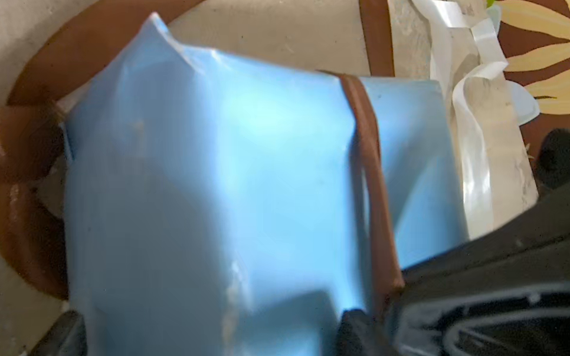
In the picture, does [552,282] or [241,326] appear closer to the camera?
[241,326]

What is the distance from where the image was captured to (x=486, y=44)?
458mm

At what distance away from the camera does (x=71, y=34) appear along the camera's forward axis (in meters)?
0.130

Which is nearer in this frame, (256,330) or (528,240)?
(256,330)

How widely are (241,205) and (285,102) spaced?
2.8 centimetres

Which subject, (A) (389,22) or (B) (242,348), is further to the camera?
(A) (389,22)

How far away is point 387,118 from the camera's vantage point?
0.441ft

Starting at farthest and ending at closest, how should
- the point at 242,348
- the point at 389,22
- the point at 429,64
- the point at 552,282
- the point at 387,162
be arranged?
the point at 429,64 > the point at 389,22 > the point at 387,162 > the point at 552,282 > the point at 242,348

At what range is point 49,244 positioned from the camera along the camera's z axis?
0.404 feet

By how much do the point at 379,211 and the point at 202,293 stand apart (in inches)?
2.20

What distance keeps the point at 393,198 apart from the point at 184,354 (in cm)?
7.6

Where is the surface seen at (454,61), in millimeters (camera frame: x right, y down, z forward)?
(159, -108, 404)

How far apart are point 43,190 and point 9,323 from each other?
0.038m

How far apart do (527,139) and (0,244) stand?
680mm

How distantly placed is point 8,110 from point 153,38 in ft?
0.202

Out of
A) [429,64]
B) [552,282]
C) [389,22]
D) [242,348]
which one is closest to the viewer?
[242,348]

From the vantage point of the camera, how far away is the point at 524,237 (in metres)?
0.115

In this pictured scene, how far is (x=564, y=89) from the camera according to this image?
0.588 meters

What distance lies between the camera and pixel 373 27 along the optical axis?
0.305 meters

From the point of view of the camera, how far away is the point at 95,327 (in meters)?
0.098

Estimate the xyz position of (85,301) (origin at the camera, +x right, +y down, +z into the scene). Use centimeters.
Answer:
(-5.2, 3.0, 10.1)

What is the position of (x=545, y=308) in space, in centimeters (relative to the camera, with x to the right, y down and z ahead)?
(5.7, 2.6, 10.7)

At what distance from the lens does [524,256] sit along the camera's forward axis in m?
0.110
